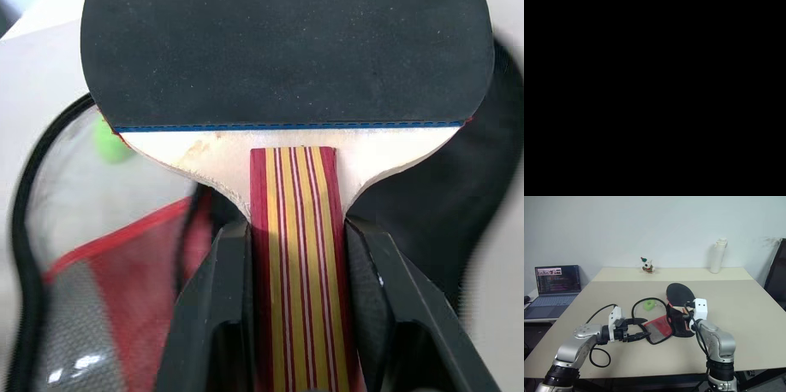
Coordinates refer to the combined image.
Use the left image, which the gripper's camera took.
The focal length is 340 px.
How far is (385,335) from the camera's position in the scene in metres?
0.061

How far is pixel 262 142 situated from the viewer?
0.105m

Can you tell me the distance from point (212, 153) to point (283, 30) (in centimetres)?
5.1

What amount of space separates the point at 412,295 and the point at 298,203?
3.5cm

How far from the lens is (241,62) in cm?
11.2

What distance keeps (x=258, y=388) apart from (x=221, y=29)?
0.109 m

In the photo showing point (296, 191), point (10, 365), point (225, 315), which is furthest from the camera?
point (10, 365)

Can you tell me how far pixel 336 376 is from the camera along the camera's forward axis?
0.236 ft

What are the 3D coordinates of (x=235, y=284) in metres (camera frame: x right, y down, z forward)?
(-0.005, 0.017, 0.065)

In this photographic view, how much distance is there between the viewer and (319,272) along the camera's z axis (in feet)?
0.257

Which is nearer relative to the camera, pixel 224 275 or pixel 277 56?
pixel 224 275

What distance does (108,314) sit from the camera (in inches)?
7.55

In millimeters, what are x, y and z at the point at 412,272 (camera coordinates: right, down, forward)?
(30, 15, 67)

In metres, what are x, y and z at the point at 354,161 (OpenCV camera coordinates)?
(0.028, -0.010, 0.103)

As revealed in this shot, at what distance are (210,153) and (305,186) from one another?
0.033m

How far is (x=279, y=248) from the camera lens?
81 millimetres

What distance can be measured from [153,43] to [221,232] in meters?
0.074

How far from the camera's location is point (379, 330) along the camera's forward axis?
6.3cm

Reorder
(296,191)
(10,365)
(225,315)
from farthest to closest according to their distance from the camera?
(10,365), (296,191), (225,315)

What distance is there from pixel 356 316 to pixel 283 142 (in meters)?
0.055

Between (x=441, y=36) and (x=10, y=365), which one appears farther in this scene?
(x=10, y=365)

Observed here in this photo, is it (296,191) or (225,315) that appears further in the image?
(296,191)

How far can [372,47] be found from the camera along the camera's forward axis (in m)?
0.114
